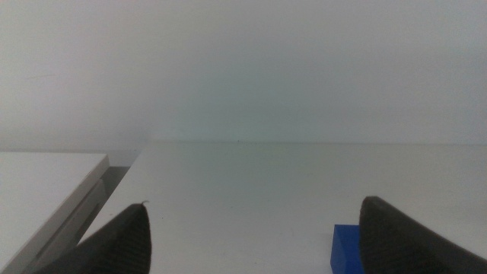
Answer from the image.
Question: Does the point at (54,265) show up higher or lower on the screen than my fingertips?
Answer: lower

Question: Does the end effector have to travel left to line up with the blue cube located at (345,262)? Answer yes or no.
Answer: no

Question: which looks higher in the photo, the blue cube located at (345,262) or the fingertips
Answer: the fingertips

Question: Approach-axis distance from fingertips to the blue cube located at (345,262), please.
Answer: 152 millimeters

